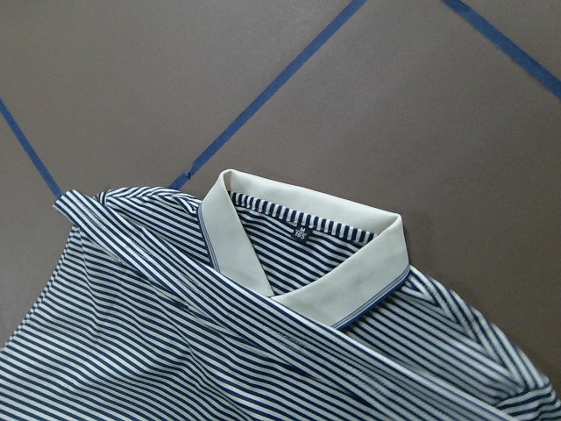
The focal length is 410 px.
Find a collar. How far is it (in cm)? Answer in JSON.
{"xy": [369, 275], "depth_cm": 31.4}
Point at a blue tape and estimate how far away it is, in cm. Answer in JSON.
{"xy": [184, 177], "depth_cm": 38.8}
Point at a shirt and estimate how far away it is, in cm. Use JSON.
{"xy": [266, 298], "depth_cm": 32.7}
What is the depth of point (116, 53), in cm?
43.1
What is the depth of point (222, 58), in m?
0.39
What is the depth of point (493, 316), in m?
0.30
